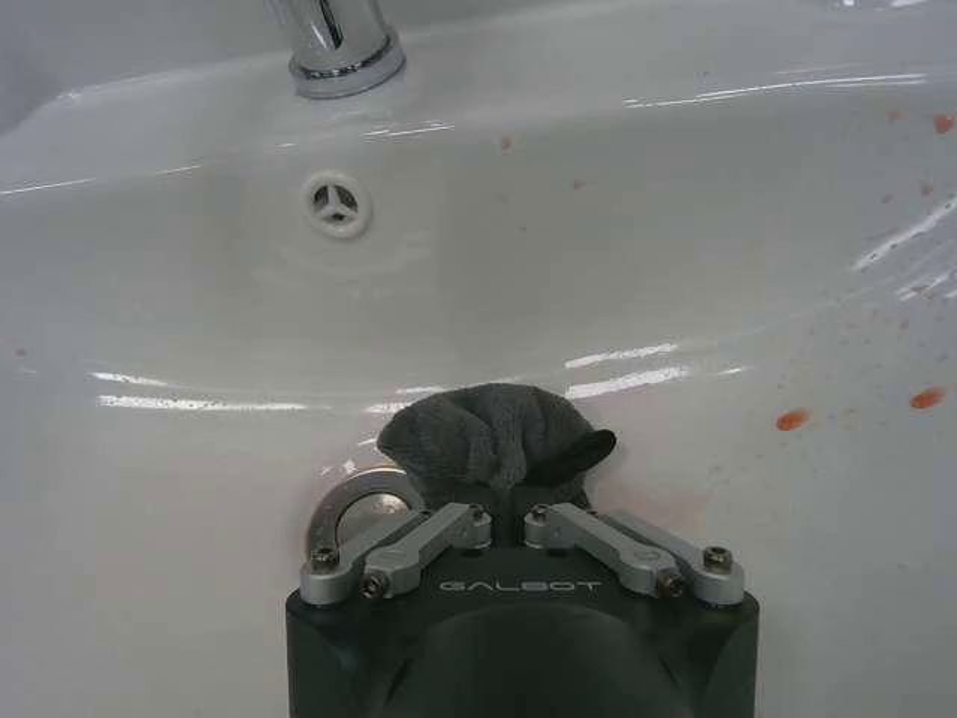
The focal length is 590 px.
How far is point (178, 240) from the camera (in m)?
0.251
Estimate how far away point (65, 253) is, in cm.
26.0
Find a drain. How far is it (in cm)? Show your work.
Pixel: (337, 201)
Edge pixels: (305, 205), (370, 205)
Span in pixels = 370 - 305 = 65 px
True span: about 2.6 cm
Depth = focal length * true span / span in pixels = 590 * 2.6 / 65 = 23.6 cm
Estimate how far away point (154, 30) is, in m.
0.282
